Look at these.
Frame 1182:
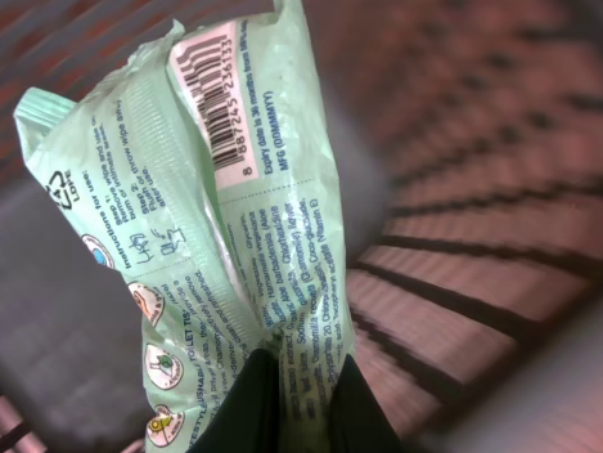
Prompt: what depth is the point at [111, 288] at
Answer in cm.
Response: 35.5

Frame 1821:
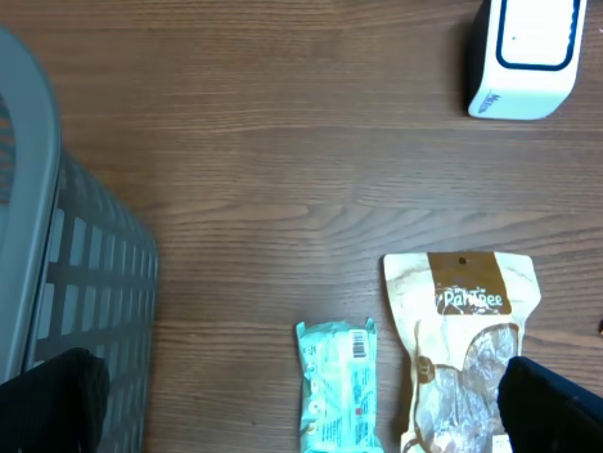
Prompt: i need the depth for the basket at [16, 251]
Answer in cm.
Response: 13.1

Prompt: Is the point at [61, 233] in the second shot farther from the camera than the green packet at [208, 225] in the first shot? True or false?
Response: True.

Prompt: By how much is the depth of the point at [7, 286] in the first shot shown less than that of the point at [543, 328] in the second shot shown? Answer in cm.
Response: 7.0

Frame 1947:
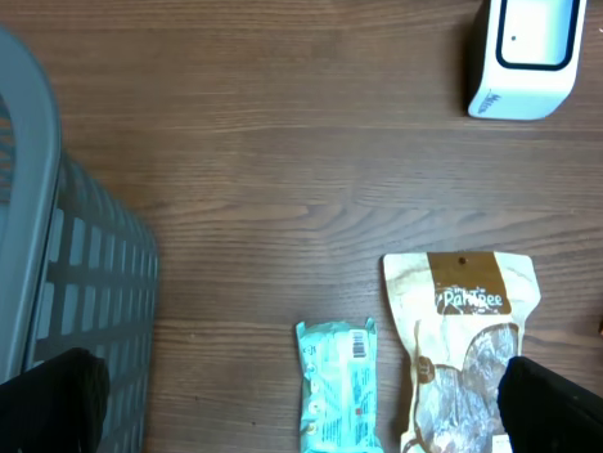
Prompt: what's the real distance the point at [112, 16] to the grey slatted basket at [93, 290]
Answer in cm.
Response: 38.5

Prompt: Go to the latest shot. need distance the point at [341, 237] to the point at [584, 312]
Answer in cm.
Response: 25.7

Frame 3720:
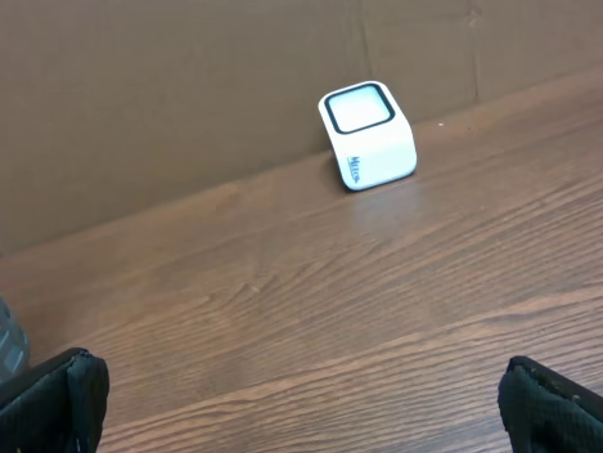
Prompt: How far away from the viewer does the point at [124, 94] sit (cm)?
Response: 57.2

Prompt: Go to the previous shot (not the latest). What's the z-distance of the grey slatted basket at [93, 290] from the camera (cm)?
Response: 24.4

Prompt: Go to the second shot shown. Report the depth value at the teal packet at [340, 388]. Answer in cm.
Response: 38.6

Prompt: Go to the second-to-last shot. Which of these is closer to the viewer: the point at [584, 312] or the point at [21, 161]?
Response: point at [21, 161]

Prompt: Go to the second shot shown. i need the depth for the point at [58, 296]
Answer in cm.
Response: 19.8

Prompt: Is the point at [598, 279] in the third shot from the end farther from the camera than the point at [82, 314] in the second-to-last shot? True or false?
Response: True.

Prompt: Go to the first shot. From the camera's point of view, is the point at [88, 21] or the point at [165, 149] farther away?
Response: point at [88, 21]

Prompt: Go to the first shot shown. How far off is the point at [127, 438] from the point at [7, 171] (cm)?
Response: 23.9

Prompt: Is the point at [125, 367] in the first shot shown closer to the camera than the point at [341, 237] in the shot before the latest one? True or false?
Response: True.

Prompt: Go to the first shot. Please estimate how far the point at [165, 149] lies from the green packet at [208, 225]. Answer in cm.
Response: 1.9

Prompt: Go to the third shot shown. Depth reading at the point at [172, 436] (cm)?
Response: 40.2

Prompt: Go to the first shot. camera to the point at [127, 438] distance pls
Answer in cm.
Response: 34.5

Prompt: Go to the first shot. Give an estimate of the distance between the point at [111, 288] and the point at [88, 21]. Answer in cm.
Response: 20.7

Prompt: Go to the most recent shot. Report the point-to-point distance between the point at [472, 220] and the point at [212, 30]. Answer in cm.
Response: 39.9

